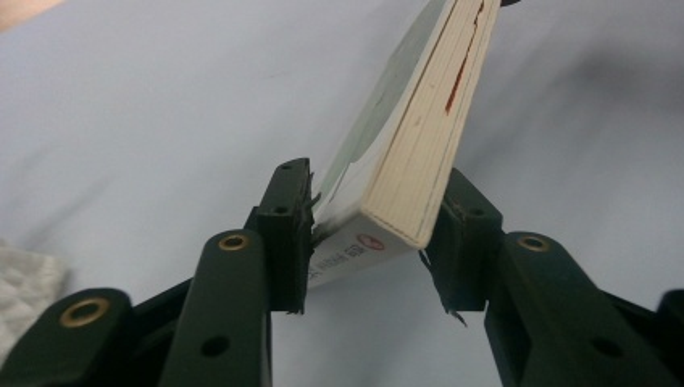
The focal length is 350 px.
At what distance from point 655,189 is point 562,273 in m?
0.214

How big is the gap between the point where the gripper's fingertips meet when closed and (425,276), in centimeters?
9.1

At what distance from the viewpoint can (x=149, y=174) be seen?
21.6cm

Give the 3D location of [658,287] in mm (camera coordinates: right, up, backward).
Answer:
(170, -50, -186)

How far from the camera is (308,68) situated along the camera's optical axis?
0.856 ft

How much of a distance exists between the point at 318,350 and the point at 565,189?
0.174 metres

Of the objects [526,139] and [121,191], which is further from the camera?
[526,139]

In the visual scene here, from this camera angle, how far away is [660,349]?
0.205 ft

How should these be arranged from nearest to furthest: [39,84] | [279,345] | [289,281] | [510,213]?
1. [289,281]
2. [279,345]
3. [510,213]
4. [39,84]

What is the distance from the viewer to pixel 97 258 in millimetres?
191

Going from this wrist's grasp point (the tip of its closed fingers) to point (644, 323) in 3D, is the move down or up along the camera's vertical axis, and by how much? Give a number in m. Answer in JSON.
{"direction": "down", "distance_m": 0.017}

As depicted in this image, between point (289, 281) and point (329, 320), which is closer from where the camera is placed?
point (289, 281)

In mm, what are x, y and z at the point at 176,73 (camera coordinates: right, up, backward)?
(-123, 89, -258)

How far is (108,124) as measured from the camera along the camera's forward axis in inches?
9.24

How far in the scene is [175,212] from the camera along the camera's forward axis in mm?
205

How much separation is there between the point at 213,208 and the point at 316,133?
81 mm

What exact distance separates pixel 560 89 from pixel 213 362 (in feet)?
0.950

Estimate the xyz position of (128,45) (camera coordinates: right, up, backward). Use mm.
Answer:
(-168, 116, -273)

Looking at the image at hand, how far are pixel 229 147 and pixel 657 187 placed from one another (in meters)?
0.270

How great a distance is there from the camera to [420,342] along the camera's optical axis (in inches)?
6.82

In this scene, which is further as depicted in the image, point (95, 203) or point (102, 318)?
point (95, 203)

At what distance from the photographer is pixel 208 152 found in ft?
0.736

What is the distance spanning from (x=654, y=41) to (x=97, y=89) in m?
0.432

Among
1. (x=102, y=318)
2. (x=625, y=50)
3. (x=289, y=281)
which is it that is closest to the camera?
(x=102, y=318)

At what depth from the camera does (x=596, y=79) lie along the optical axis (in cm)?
26.0

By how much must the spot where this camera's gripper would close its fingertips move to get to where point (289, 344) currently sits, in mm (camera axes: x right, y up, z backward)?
(-35, -67, -59)

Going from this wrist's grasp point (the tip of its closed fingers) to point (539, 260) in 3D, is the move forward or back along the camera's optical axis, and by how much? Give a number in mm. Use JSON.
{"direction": "back", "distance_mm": 44}
